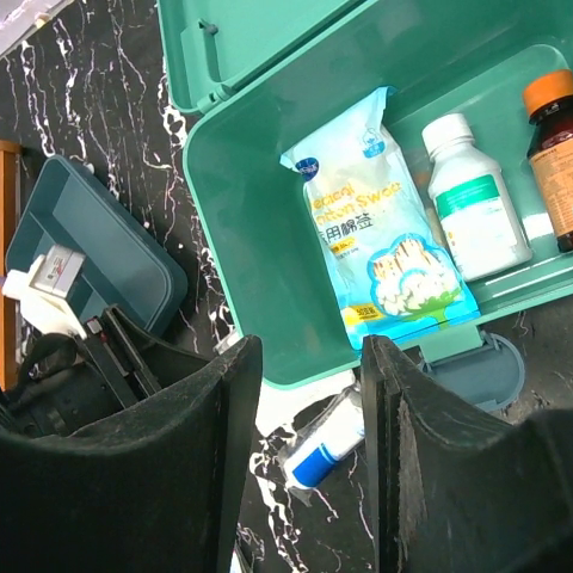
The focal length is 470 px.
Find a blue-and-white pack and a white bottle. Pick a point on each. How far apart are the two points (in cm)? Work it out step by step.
Blue-and-white pack: at (400, 287), depth ≈ 30.1 cm
White bottle: at (487, 244), depth ≈ 27.1 cm
Offset across the image ≈ 5.3 cm
Depth offset = 30.1 − 27.1 = 3.0 cm
Total distance = √(offset across the image² + depth offset²) = √(5.3² + 3.0²) = 6.1 cm
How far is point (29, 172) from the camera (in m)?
0.531
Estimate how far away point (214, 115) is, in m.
0.255
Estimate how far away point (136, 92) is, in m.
0.450
